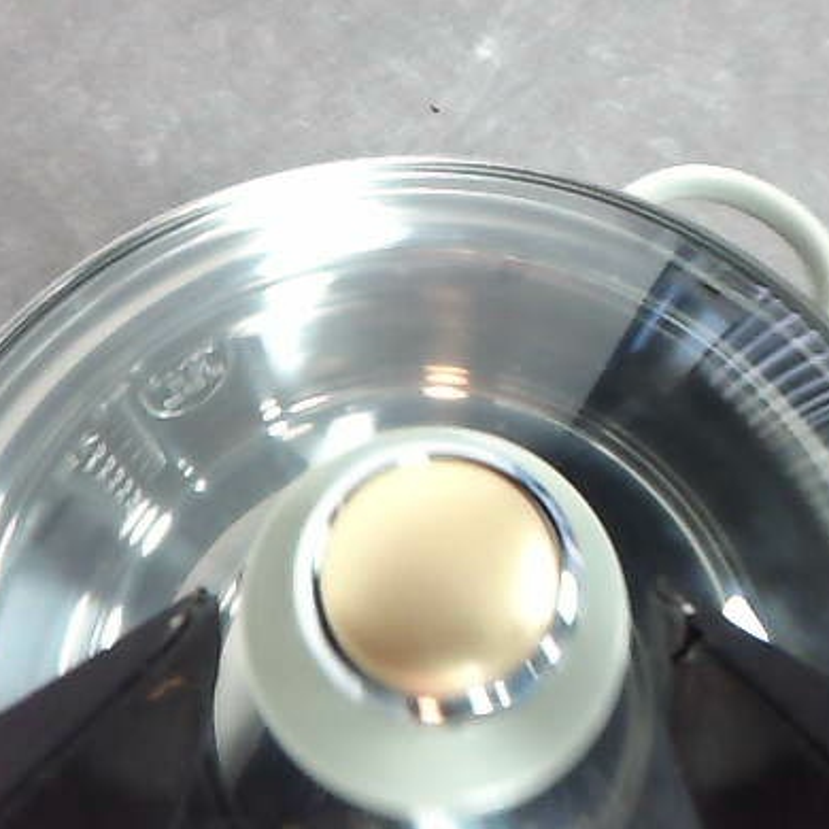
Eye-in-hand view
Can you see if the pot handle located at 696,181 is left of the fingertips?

Nope

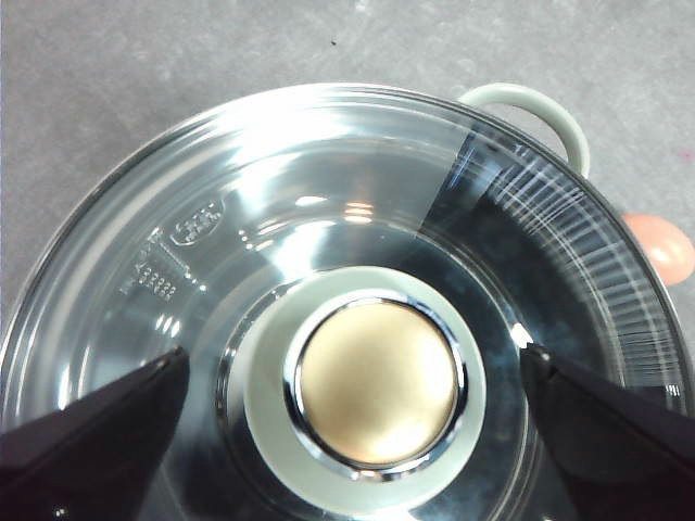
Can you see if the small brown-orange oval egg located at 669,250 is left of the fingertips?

Nope

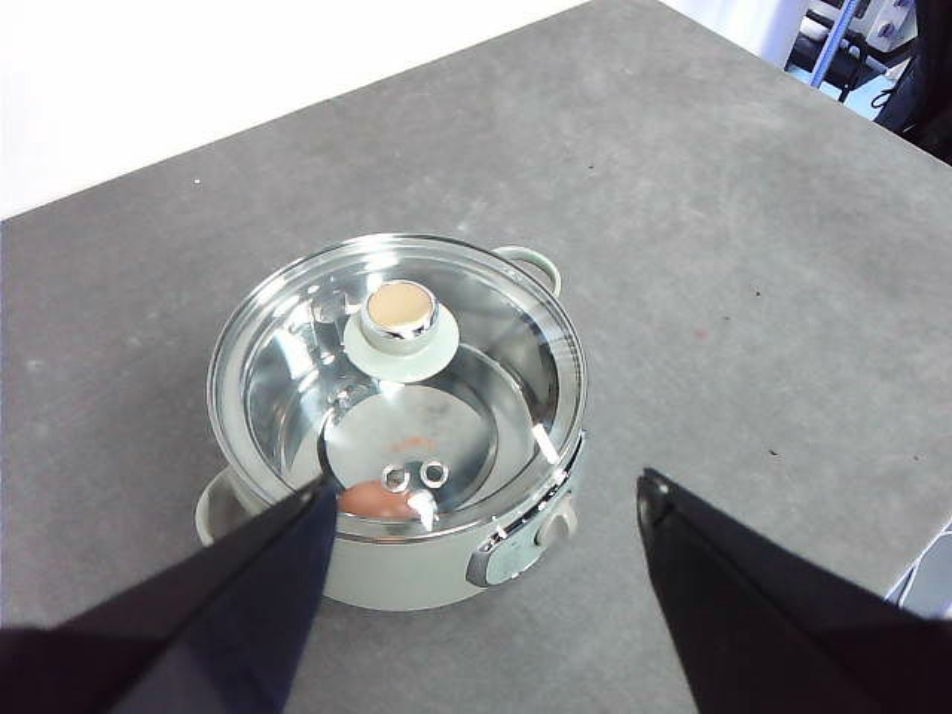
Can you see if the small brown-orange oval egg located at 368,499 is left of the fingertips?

Yep

